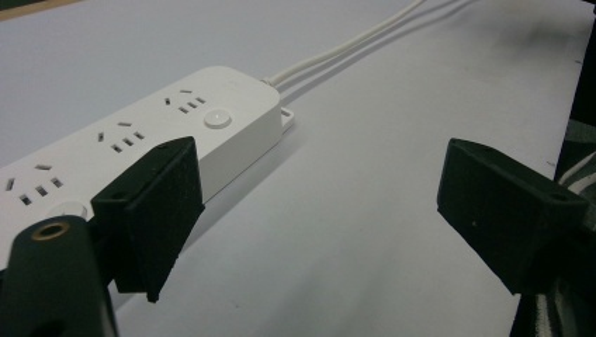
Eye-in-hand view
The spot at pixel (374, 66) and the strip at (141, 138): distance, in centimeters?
21.3 cm.
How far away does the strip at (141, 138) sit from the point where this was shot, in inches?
6.5 in.
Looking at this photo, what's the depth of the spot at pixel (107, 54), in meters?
0.295 m.
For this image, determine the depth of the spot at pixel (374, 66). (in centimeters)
28.6 cm.
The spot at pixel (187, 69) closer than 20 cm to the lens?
Nope.
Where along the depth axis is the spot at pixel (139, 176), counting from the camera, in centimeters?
7.7 cm.
